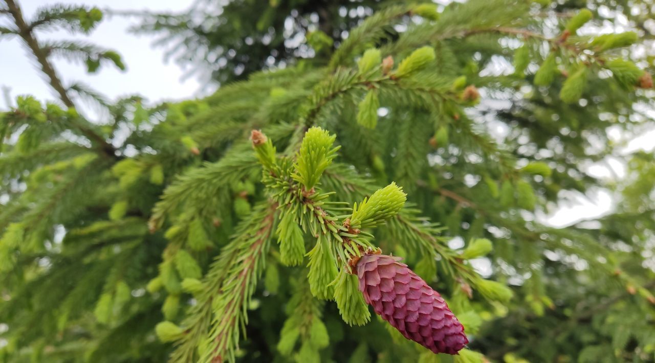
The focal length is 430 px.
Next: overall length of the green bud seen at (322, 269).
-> 0.026m
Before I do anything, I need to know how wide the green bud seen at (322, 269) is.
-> 0.011m
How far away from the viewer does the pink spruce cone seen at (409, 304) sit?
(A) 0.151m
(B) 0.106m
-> A
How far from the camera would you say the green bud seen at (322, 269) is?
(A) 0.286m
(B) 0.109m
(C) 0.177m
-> C
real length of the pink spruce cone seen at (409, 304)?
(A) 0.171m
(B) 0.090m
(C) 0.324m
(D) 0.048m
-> D
